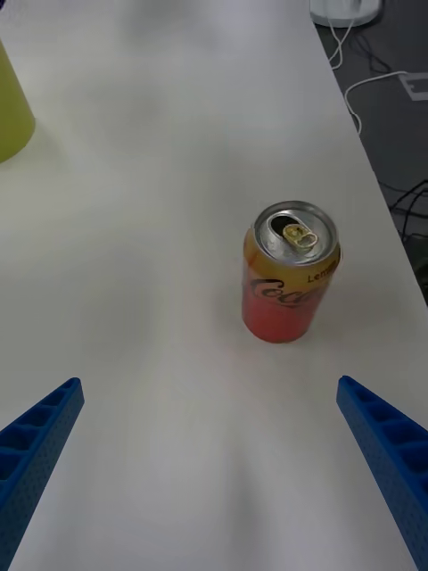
Is the can at (290,273) more than 1 inch wide, edge to edge? Answer yes or no.
Yes
camera to the can at (290,273) distance pls
[inches] Just the number.
9
